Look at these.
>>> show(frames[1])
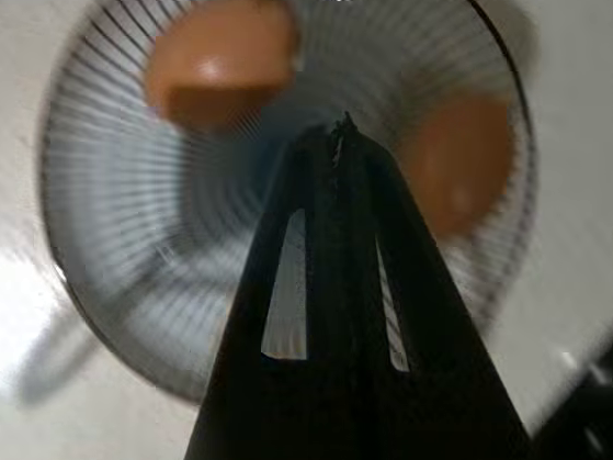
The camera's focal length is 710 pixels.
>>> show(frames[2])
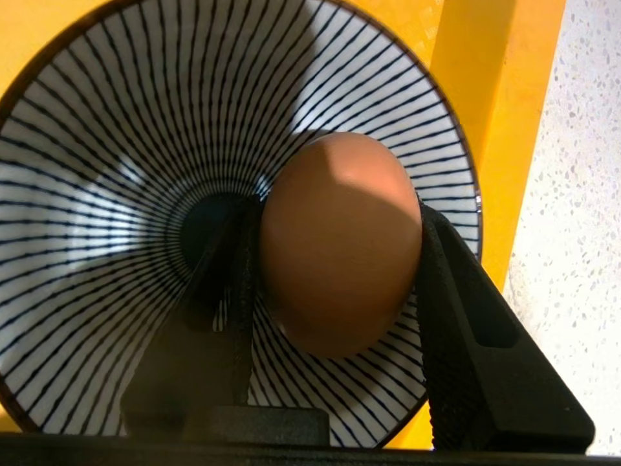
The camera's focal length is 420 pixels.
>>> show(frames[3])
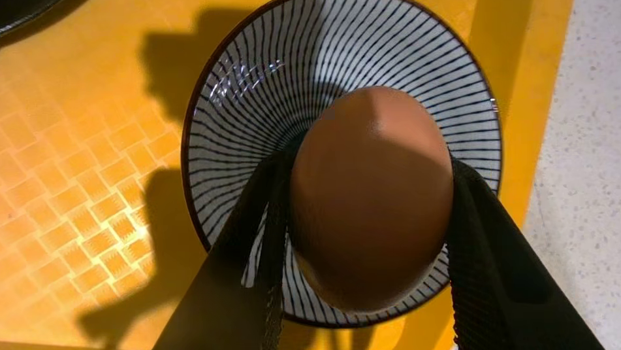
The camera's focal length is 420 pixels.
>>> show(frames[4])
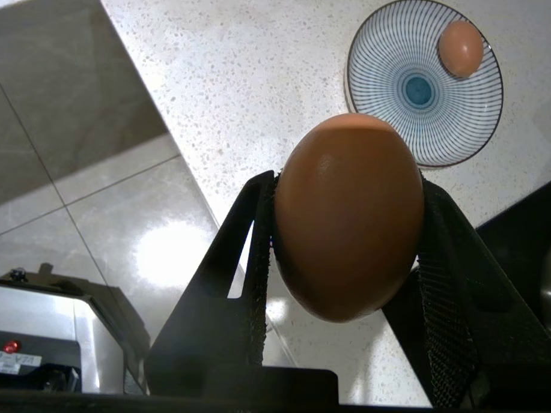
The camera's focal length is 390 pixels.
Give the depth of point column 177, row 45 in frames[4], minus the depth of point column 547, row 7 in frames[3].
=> 15.8 centimeters
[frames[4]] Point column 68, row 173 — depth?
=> 113.6 centimeters
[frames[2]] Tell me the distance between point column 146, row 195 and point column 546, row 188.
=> 19.1 centimeters
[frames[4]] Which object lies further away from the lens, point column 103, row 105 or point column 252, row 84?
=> Point column 103, row 105
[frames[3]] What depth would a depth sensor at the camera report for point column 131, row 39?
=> 17.6 centimeters
